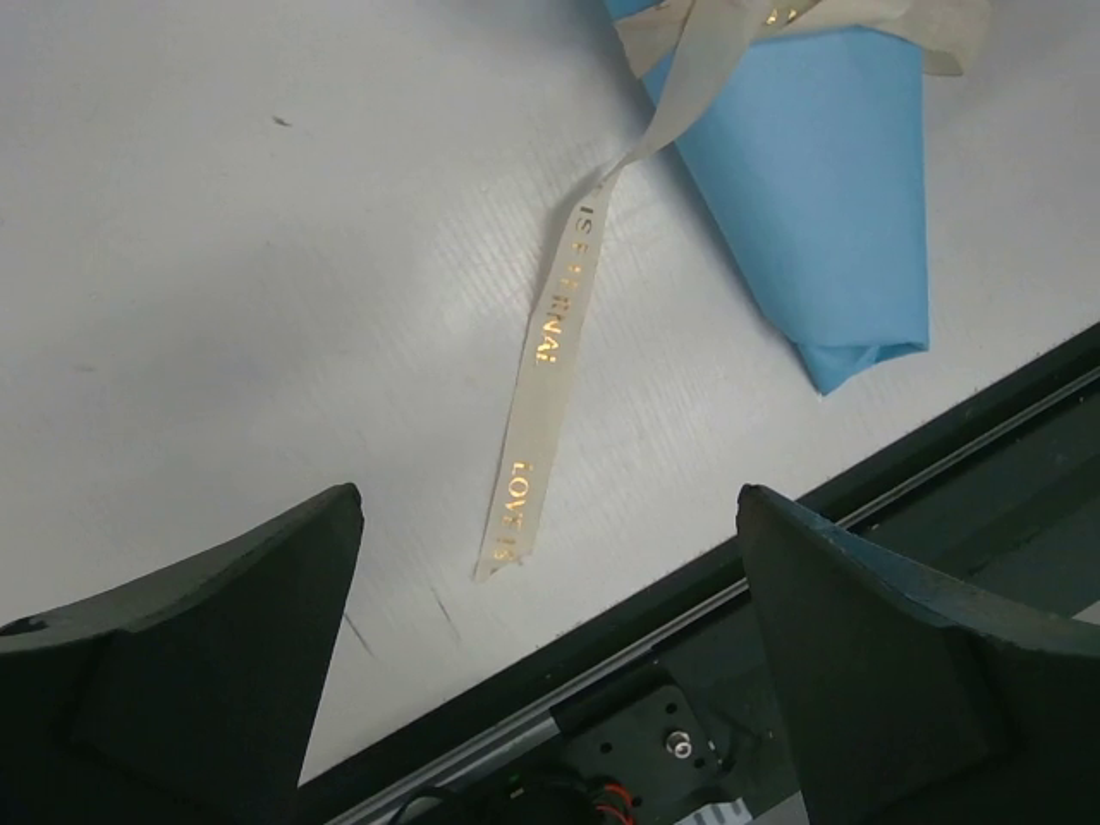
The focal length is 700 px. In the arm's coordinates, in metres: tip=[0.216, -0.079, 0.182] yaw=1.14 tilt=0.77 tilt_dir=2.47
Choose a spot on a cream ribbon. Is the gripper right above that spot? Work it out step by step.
Cream ribbon: pixel (712, 33)
Spot straight below the gripper: (457, 423)
Offset right in the picture ≈ 0.086 m
Offset up in the picture ≈ 0.150 m
Picture right, in the arm's axes = (cos(yaw), sin(yaw)) = (cos(1.14), sin(1.14)) = (0.418, 0.909)
Picture up, in the arm's axes = (-sin(yaw), cos(yaw)) = (-0.909, 0.418)
Move = offset right × picture right + offset up × picture up = 0.086 × (0.418, 0.909) + 0.150 × (-0.909, 0.418) = (-0.100, 0.141) m
New position = tip + move = (0.216, -0.079) + (-0.100, 0.141) = (0.116, 0.062) m
Distance to move = √((-0.100)² + 0.141²) = 0.173 m
Lined up (within 0.02 m)? 0.173 ≥ 0.02, so no
